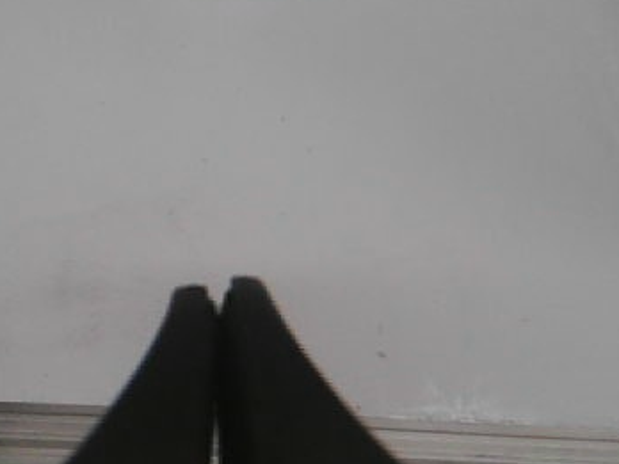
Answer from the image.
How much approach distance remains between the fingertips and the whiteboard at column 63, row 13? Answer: ~180 mm.
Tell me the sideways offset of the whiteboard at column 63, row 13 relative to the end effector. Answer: 51 mm to the left.
